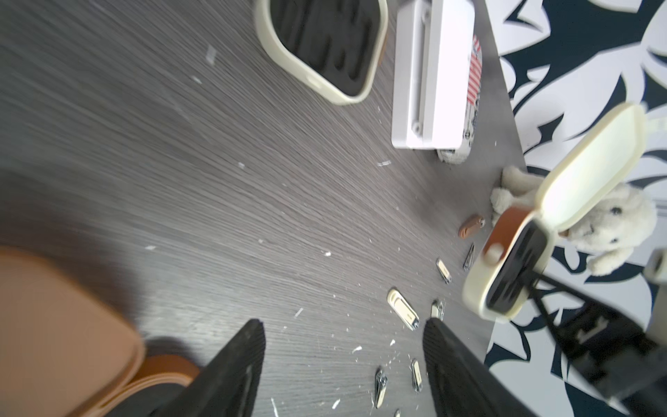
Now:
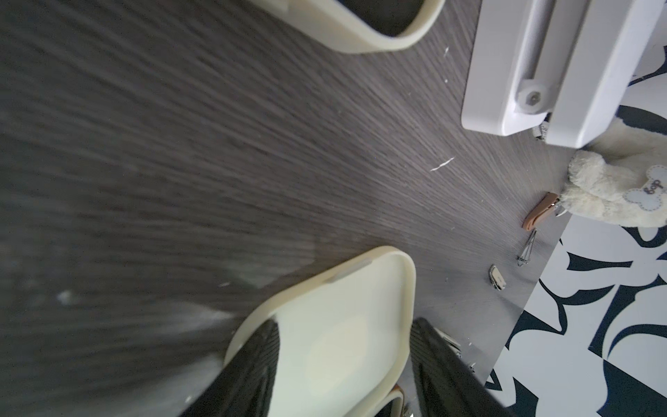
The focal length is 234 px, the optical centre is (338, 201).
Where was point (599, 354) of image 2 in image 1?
[560, 377]
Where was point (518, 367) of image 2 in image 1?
hidden
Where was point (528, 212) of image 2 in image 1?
[461, 225]
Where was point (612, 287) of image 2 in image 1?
[557, 311]
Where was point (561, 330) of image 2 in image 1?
[526, 358]
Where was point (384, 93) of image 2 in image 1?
[351, 120]
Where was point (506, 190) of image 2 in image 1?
[434, 197]
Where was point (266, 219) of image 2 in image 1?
[303, 160]
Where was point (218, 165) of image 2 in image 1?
[291, 132]
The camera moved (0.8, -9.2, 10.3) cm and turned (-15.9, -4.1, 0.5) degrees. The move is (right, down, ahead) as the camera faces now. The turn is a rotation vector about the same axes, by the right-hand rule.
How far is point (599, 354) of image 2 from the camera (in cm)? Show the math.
Same point in image 1: (560, 377)
Lens distortion: small, but non-square pixels can throw off triangulation
Depth by eye: about 53.9 cm
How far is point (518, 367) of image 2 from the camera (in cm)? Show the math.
Same point in image 1: hidden, so can't triangulate
Depth by eye: about 62.8 cm
